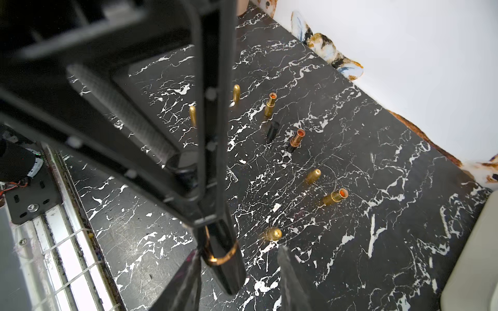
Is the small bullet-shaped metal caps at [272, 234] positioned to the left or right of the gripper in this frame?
Right.

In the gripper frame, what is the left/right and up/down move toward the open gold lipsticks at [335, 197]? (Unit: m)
0.172 meters right, 0.119 meters down.

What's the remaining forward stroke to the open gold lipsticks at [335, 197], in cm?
19.8 centimeters.

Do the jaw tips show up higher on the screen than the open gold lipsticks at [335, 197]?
No.

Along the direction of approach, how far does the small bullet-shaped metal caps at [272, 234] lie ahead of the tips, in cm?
13.0 centimeters.

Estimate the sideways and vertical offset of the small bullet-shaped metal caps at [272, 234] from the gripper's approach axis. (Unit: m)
0.047 meters right, 0.132 meters down.

